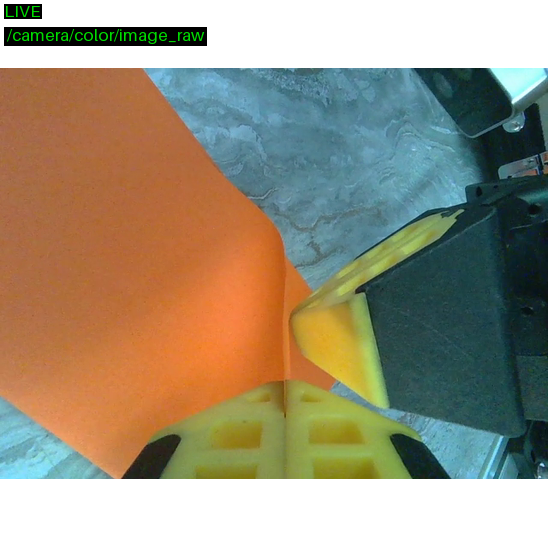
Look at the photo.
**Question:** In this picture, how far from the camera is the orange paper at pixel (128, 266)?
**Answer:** about 4.3 in

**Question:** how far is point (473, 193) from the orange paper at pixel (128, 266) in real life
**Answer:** about 5.2 in

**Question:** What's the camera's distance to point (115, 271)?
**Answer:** about 4.2 in

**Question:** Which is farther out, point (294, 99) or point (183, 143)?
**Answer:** point (294, 99)

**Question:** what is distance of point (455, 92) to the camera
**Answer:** about 4.1 in

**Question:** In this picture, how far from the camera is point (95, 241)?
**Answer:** about 4.1 in

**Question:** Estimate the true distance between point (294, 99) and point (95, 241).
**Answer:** about 4.3 in

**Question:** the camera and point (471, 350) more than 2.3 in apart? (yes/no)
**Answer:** yes

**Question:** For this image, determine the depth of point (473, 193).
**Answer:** about 5.2 in

